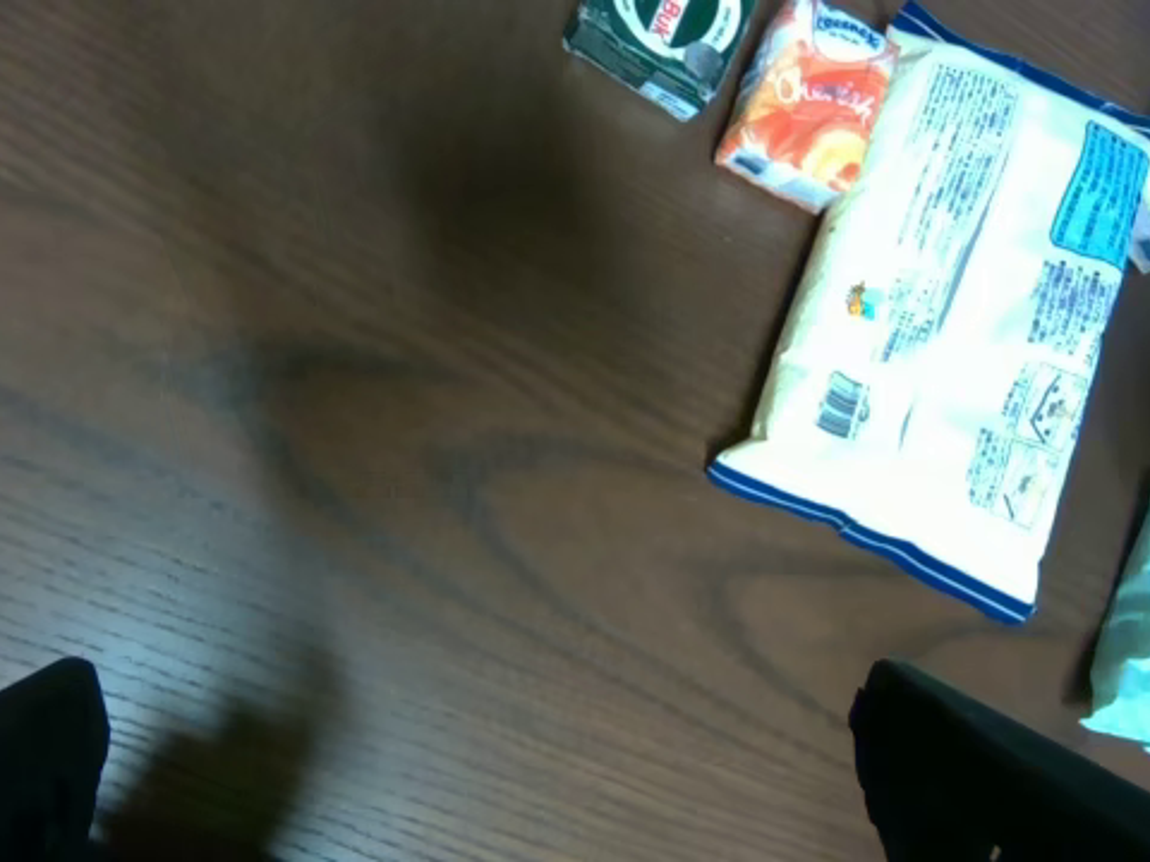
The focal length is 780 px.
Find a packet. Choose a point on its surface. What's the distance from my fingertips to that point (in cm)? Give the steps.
Where the fingertips would meet: pixel (465, 707), depth ≈ 9.5 cm
Packet: pixel (815, 82), depth ≈ 30.4 cm
Ahead = object depth - fingertip depth = 30.4 - 9.5 = 20.9 cm
Right of the fingertips ≈ 13.6 cm
Down from the fingertips ≈ -17.1 cm
Straight-line distance = √(ahead² + right² + down²) = √(20.9² + 13.6² + (-17.1)²) = 30.2 cm
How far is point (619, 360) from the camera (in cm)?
31.1
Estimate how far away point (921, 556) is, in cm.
30.0
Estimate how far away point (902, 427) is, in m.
0.295
